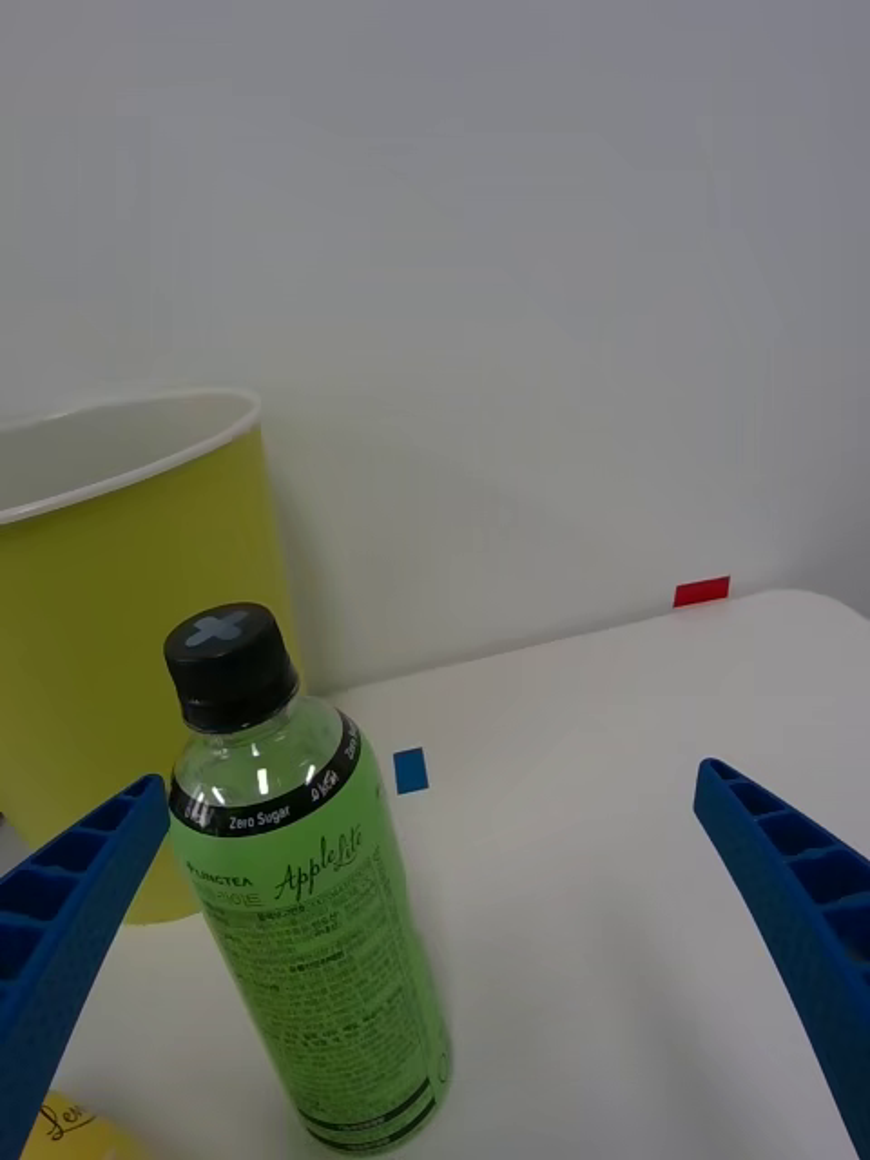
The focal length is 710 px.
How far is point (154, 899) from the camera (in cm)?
35.4
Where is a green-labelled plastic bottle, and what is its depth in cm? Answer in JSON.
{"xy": [289, 836], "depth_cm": 18.3}
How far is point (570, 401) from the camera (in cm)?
45.4
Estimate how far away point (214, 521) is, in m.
0.298
